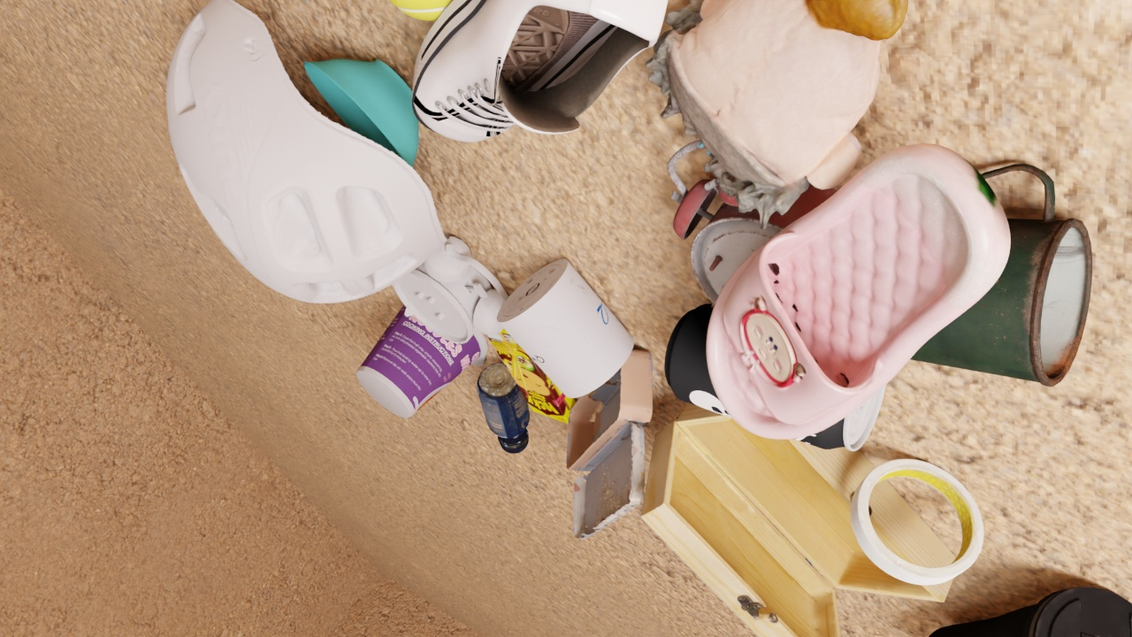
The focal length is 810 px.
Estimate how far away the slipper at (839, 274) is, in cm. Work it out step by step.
Edge pixels: (718, 402), (984, 180)
Physical span across the view ≈ 18.5 cm
Span in pixels = √((984 - 718)² + (402 - 180)²) = 346 px
Depth = focal length · physical span / span in pixels = 810 · 18.5 / 346 = 43.3 cm
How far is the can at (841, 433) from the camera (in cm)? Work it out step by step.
Edge pixels: (669, 339), (868, 436)
Physical span across the view ≈ 16.5 cm
Span in pixels = √((868 - 669)² + (436 - 339)²) = 221 px
Depth = focal length · physical span / span in pixels = 810 · 16.5 / 221 = 60.5 cm
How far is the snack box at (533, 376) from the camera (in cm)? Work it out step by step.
Edge pixels: (489, 339), (568, 416)
Physical span across the view ≈ 12.5 cm
Span in pixels = √((568 - 489)² + (416 - 339)²) = 110 px
Depth = focal length · physical span / span in pixels = 810 · 12.5 / 110 = 92.0 cm
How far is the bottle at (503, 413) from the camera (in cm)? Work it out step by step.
Edge pixels: (491, 363), (519, 452)
Physical span across the view ≈ 11.6 cm
Span in pixels = √((519 - 491)² + (452 - 363)²) = 93 px
Depth = focal length · physical span / span in pixels = 810 · 11.6 / 93 = 101.0 cm
